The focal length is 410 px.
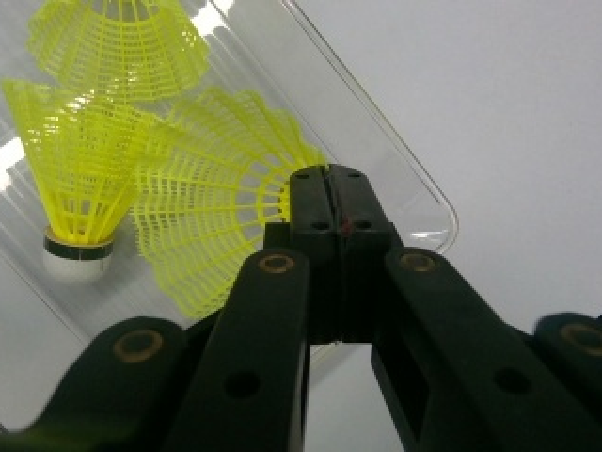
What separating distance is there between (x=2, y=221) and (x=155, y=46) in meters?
0.109

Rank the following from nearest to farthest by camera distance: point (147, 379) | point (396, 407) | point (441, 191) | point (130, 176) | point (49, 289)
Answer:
point (147, 379) < point (396, 407) < point (130, 176) < point (49, 289) < point (441, 191)

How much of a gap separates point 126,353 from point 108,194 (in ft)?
0.421

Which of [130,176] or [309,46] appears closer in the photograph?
[130,176]

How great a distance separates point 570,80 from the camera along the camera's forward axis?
9.08 inches

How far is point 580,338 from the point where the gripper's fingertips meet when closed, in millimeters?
63

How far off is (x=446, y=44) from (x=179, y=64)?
14.1 centimetres

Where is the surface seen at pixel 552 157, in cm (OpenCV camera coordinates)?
(14.3, -3.9, 23.0)

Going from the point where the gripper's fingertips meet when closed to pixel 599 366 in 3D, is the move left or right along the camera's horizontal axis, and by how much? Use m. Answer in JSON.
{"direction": "right", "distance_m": 0.037}

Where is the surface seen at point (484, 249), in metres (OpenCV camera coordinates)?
(0.102, 0.013, 0.226)

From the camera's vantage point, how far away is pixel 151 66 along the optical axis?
0.194 metres

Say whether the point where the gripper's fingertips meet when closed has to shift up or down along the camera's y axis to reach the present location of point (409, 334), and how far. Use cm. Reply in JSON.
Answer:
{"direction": "down", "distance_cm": 2.3}

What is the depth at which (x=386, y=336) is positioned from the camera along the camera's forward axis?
3.27 inches

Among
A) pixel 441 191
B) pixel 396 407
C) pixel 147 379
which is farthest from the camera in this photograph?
pixel 441 191

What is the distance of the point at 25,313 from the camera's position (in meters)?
0.192

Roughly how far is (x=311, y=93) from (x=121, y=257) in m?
0.125

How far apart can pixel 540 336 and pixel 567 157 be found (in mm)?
212

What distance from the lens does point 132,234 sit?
198mm

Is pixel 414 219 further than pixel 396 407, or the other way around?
pixel 414 219

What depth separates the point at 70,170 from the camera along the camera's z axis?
0.537 ft

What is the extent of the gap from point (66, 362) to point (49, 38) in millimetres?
152

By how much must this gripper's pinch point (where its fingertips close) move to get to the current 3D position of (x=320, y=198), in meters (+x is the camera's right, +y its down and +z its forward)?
(0.000, -0.003, 0.000)

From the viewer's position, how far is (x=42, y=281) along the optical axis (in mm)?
193

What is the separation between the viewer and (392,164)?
217 millimetres

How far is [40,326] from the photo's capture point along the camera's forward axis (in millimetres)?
193

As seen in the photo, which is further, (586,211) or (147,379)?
(586,211)

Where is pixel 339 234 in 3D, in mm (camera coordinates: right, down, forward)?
(9, 2, 91)
